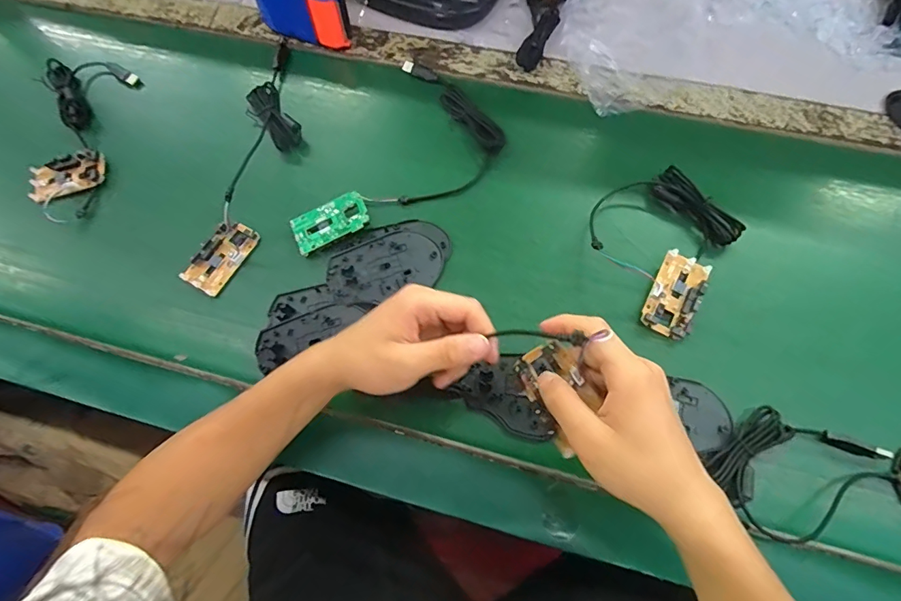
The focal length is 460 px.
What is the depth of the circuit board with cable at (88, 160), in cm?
53.1
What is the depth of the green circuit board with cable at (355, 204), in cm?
48.8
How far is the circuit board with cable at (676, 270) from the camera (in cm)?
45.0
